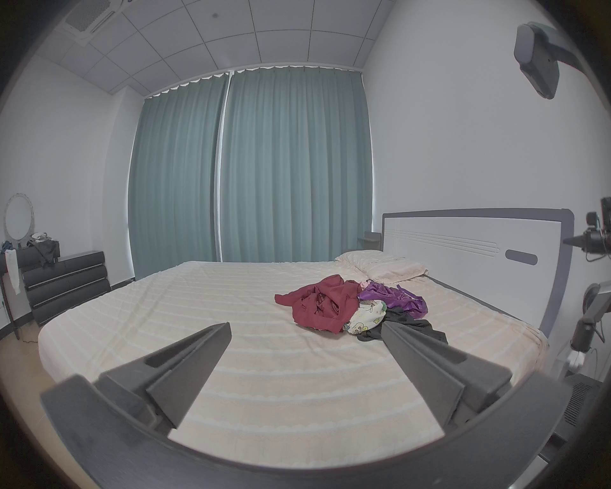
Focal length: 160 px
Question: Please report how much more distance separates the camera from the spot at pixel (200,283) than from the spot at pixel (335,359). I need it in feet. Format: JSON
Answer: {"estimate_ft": 1.8}

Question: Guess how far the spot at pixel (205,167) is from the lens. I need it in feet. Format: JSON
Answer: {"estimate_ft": 5.5}

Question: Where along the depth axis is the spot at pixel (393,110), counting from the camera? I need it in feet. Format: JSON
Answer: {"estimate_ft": 3.8}

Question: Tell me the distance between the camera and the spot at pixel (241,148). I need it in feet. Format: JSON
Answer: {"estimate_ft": 5.5}

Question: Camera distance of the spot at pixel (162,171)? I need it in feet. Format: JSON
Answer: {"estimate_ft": 5.3}

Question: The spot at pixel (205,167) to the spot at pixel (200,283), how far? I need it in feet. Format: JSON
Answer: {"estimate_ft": 4.8}

